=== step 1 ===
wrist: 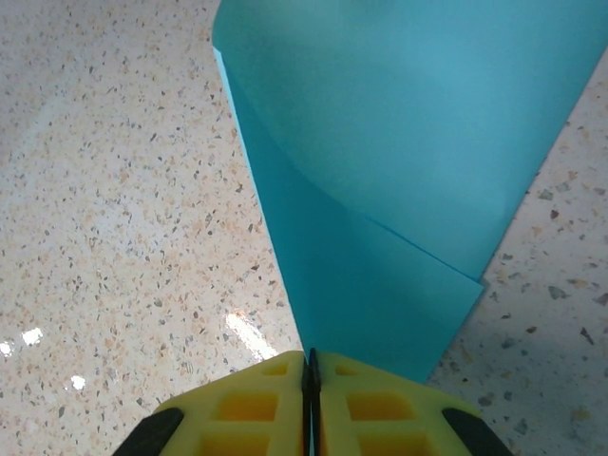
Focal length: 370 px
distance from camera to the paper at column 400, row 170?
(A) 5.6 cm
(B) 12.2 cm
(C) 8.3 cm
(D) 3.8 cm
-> B
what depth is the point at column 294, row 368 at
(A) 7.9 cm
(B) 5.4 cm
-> A
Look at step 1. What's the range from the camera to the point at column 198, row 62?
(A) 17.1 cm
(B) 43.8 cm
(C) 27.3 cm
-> A
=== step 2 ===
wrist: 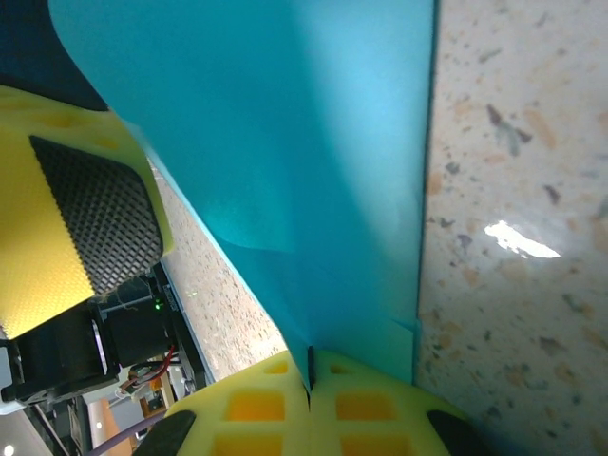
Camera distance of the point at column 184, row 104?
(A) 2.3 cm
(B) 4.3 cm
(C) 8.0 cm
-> C
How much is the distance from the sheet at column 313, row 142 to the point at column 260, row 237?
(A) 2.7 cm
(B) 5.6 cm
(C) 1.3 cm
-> A
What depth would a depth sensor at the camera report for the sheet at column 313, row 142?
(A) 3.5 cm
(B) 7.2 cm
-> B
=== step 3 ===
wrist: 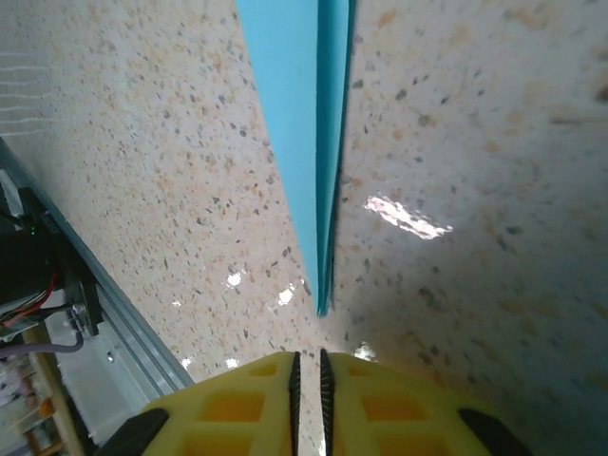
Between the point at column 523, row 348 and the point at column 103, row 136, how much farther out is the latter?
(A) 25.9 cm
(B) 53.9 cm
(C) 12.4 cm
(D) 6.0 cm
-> C
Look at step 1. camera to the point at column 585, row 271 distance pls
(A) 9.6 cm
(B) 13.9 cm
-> A
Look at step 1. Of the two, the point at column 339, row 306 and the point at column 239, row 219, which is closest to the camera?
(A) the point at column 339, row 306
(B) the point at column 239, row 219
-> A
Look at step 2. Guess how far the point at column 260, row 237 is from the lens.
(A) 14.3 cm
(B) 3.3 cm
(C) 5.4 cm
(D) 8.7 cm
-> D
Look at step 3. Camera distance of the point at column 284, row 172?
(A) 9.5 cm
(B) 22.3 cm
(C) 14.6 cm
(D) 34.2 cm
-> A
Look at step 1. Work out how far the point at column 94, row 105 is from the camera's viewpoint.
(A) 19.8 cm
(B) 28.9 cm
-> A
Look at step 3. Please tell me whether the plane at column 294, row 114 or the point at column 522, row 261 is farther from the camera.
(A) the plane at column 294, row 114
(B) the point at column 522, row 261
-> A
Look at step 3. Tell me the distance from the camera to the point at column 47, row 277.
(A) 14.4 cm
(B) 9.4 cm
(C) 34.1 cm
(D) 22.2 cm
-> C
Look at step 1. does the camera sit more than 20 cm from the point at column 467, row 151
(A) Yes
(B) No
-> B
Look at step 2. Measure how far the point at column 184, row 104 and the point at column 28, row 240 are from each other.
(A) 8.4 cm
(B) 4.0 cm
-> B
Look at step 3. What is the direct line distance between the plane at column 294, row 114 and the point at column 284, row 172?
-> 1.5 cm
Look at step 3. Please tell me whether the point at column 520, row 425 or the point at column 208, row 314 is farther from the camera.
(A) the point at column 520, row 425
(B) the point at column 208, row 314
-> B
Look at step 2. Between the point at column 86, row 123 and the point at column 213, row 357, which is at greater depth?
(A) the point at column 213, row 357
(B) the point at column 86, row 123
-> A
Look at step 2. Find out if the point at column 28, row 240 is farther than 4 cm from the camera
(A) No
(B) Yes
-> B
